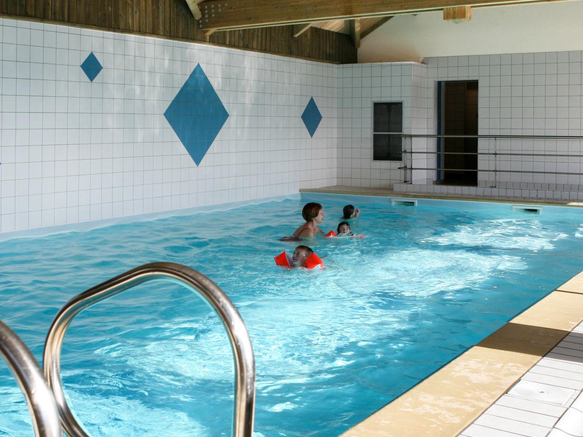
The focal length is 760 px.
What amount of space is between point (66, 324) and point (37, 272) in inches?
203

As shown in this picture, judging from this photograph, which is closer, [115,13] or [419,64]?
[115,13]

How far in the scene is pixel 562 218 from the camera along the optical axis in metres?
10.7

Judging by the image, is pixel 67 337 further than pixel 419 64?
No

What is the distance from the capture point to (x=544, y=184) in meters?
12.7

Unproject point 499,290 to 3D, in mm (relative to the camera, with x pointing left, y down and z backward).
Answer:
(-1708, 604, -6459)

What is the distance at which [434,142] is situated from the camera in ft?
45.9

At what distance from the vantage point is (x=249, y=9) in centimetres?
978

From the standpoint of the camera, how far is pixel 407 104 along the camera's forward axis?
13329mm

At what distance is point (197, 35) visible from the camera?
1030cm

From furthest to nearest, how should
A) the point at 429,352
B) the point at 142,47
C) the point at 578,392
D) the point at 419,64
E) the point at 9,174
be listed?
the point at 419,64, the point at 142,47, the point at 9,174, the point at 429,352, the point at 578,392

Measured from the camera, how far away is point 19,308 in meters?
5.29

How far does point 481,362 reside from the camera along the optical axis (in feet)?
11.6

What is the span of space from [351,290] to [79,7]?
4621 millimetres

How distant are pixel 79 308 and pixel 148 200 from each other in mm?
8292

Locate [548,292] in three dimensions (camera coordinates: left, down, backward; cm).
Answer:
(-209, 61, -641)

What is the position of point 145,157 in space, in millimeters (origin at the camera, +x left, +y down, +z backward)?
(1847, -770, -9533)

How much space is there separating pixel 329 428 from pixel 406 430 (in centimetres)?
98

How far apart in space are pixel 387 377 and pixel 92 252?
4.00 meters

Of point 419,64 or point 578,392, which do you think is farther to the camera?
point 419,64

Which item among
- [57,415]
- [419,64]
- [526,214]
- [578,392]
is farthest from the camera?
[419,64]

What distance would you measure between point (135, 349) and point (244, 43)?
7.49 meters

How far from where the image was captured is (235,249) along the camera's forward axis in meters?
8.00
